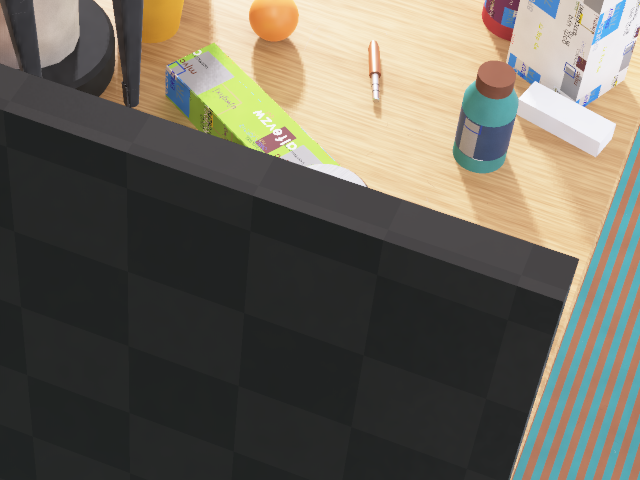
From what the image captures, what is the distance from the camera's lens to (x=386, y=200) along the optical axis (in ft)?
1.895

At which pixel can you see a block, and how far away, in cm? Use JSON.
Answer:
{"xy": [565, 119], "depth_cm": 140.1}

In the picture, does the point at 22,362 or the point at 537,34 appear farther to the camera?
the point at 537,34

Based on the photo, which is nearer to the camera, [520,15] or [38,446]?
[38,446]

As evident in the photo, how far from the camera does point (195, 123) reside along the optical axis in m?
1.382

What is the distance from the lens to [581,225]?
135.1 cm

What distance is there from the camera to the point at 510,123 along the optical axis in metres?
1.343

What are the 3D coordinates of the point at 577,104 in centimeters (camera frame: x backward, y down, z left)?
(-141.3, -11.3, -21.5)

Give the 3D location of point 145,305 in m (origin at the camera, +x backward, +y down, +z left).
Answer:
(-0.644, 0.025, 0.066)

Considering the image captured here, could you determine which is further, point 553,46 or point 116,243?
point 553,46

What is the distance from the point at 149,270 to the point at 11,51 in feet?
2.501

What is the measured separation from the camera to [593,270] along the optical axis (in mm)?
2508

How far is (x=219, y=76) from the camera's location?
1.373 meters

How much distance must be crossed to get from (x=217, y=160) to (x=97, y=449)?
203mm

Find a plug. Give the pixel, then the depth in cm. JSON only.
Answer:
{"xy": [374, 69], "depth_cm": 143.2}

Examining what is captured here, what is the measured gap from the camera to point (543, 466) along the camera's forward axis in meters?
2.280

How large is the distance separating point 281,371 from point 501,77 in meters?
0.717

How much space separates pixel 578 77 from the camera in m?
1.397

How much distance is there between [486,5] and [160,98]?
0.988 ft
